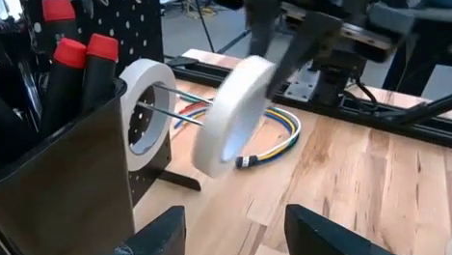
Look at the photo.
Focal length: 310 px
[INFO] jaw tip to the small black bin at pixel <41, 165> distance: 86mm
